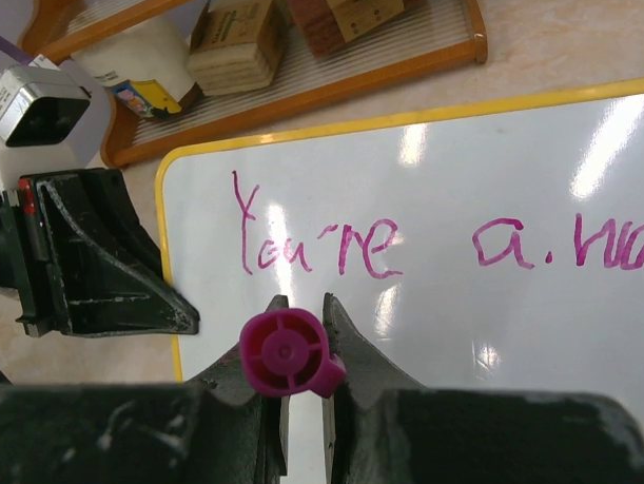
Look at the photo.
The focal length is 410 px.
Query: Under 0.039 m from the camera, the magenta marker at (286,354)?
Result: No.
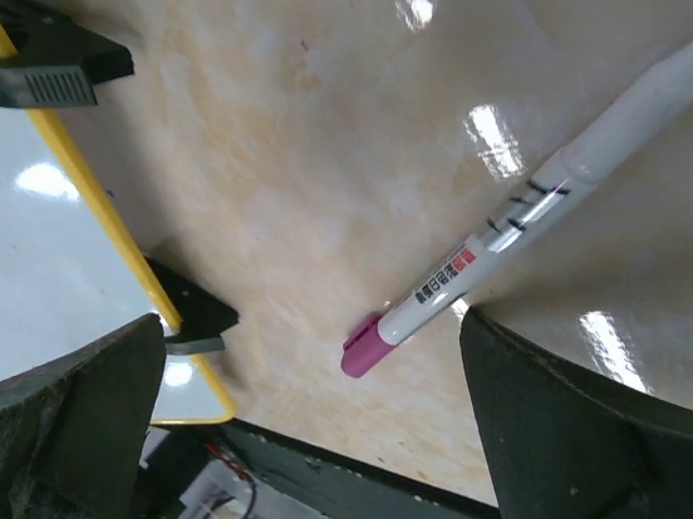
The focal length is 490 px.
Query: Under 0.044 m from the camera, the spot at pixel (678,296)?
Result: No.
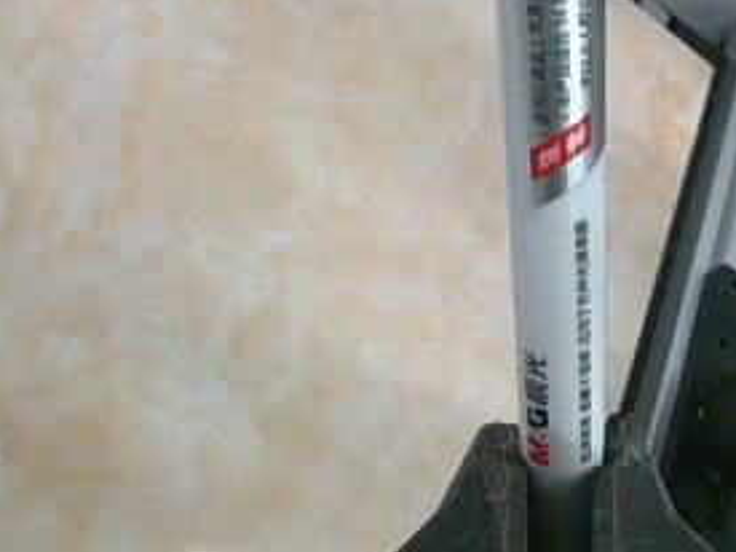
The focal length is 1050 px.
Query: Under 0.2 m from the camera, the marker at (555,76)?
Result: Yes.
